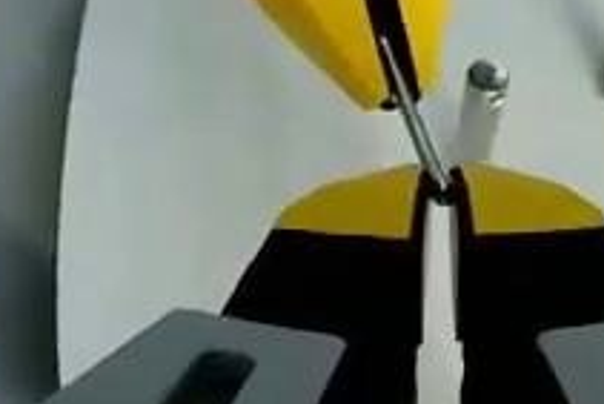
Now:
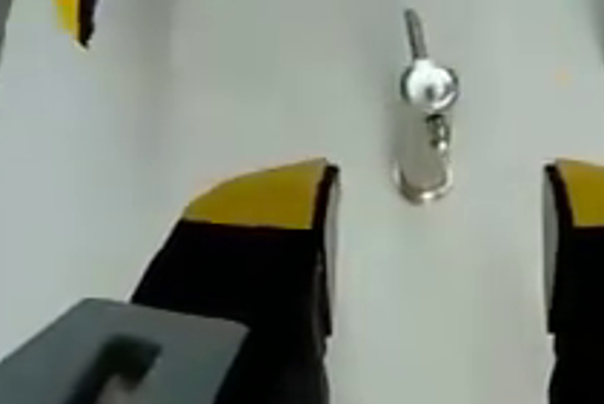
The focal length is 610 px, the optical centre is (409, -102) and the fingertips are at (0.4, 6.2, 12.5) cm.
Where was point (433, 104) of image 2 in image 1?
[496, 99]
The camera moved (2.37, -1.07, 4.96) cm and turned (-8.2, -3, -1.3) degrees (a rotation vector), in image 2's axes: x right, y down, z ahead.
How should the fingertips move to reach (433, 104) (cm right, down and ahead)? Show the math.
In image 1: (496, 99)
Lens distortion: small
Corrected for the turn = (496, 99) rotated by (8.2, 3, 1.3) degrees = (522, 9)
Disparity in y = 9 - 104 = -95 px
Pixels from centre = 9 - (-102) = 111 px
Depth = (focal length × move down - pixels from centre × move ahead) / disparity = (610 × (-1.07) - 111 × 4.96) / (-95) = (-652.7 - 550.56) / (-95) = -1203.26 / (-95) = 12.7 cm
Right of the camera = (x - centre x) × depth / focal length = (433 - 409) × 12.7 / 610 = 0.5 cm
Down from the camera = (y - centre y) × depth / focal length = (104 - (-102)) × 12.7 / 610 = 4.3 cm
From the fingertips = (right, down, depth) - fingertips = (0.5, 4.3, 12.7) - (0.4, 6.2, 12.5) = (0.1, -1.9, 0.2) cm
Would closing now pinch that exact spot? maybe
